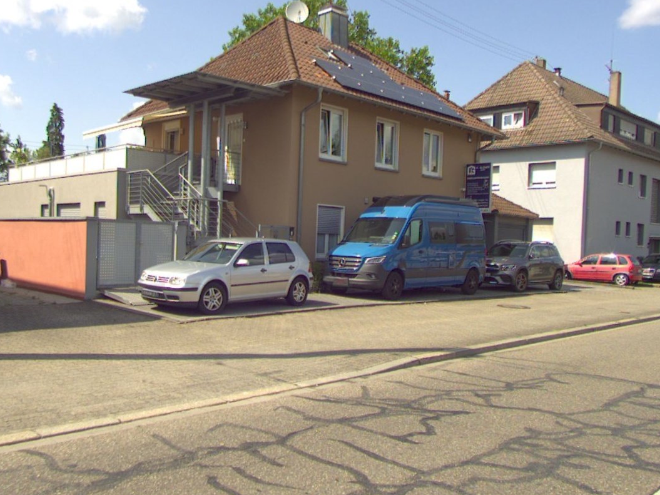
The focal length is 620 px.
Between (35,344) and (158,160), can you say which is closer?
(35,344)

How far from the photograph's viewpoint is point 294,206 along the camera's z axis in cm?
1765

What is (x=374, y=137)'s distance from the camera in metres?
20.3

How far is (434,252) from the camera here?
1759 centimetres

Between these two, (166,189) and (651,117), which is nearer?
(166,189)

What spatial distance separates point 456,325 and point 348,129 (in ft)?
28.7

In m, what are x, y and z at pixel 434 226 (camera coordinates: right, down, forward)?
(2.80, -0.55, 17.75)

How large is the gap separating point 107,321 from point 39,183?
1282 centimetres

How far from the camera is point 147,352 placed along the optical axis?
8063mm

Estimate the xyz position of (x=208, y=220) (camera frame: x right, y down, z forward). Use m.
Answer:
(-3.51, -0.75, 17.66)

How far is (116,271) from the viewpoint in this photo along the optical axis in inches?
533

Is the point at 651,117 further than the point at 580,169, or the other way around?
the point at 651,117

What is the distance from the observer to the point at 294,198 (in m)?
17.6

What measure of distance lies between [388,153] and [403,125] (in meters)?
1.08

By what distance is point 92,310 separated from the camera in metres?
11.5

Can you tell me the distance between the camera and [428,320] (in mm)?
12710

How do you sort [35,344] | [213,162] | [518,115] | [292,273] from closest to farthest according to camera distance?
1. [35,344]
2. [292,273]
3. [213,162]
4. [518,115]

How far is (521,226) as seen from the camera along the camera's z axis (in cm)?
3014

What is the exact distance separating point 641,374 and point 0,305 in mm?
10739

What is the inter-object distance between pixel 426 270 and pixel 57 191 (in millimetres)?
12129

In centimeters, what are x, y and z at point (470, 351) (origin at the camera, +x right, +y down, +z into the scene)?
(205, 150, 971)

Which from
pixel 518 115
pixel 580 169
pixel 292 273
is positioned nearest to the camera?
pixel 292 273

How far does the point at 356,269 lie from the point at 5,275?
9500mm
